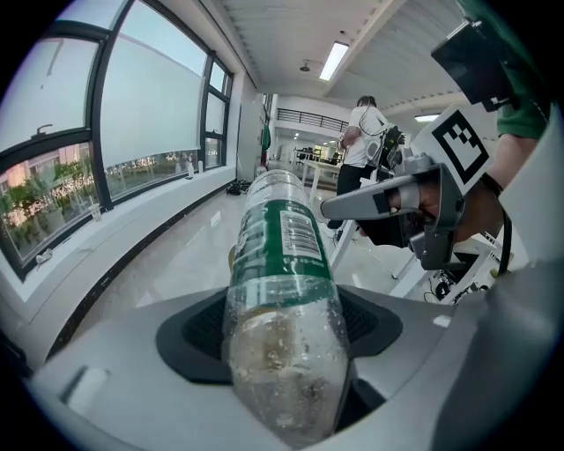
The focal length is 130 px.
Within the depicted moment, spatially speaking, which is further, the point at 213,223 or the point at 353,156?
the point at 213,223

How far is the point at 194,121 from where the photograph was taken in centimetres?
150.4

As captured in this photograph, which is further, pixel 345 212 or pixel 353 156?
pixel 353 156

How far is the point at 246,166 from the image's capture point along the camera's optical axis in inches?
111.45

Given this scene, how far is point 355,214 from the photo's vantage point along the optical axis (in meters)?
0.114

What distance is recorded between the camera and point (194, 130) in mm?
1592

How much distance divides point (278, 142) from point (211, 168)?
3151 millimetres

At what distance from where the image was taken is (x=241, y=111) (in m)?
2.248

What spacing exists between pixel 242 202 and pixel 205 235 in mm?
960

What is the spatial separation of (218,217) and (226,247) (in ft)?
1.921

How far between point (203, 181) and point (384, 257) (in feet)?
8.481

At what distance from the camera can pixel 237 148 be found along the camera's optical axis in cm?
264.5

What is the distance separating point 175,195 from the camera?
1.239 meters

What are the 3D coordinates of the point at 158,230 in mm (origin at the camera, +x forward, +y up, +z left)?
(1038, -64, 1208)

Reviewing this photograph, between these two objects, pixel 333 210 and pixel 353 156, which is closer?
pixel 333 210

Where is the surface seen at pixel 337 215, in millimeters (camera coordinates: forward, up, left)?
(129, 9, -59)

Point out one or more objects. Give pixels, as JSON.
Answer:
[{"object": "bottle", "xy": [280, 292]}]

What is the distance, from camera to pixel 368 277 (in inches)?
40.36
